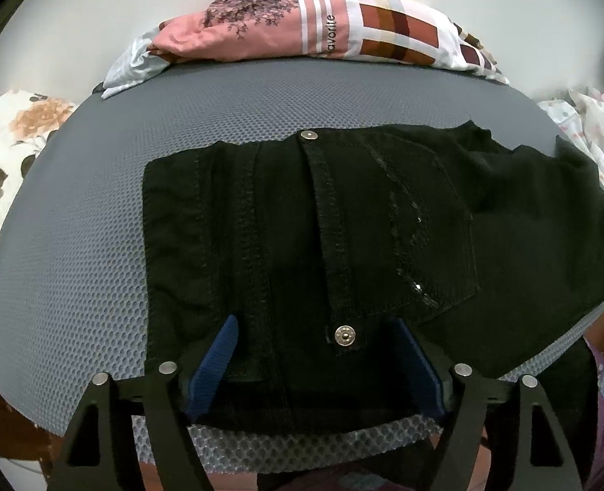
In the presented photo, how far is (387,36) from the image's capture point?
0.978ft

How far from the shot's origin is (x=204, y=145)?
21.8 centimetres

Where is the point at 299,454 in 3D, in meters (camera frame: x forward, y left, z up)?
(0.098, 0.003, -0.107)

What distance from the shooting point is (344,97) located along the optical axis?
0.27 metres

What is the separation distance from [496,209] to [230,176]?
195mm

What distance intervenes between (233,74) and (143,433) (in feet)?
1.38

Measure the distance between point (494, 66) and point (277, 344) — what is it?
2.429 feet

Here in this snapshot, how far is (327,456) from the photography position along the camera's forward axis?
98mm

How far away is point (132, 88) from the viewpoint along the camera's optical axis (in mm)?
322

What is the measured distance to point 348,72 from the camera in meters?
0.31

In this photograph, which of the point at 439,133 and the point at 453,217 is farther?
the point at 439,133

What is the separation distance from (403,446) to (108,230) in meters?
0.26

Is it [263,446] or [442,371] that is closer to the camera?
[442,371]

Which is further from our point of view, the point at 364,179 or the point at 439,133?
the point at 439,133

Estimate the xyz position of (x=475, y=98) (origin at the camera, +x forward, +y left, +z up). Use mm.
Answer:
(321, -305, 265)

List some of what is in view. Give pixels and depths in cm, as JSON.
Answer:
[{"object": "pants", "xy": [354, 233], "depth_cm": 12.7}]

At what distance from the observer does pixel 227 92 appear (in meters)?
0.28

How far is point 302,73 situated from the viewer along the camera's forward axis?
30.4 centimetres
